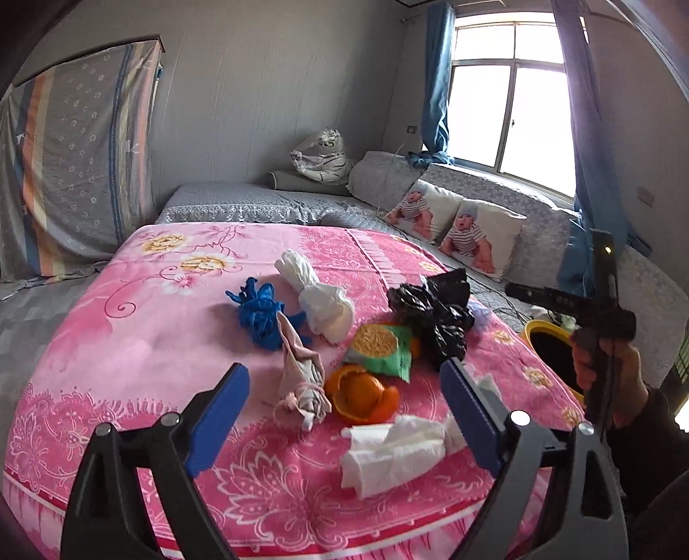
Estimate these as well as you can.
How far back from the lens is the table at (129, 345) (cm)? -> It's 21.5 centimeters away.
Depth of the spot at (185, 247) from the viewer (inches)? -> Depth: 17.3 inches.
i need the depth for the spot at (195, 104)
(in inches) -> It's 58.8 inches away.
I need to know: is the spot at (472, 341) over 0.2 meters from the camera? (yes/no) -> yes
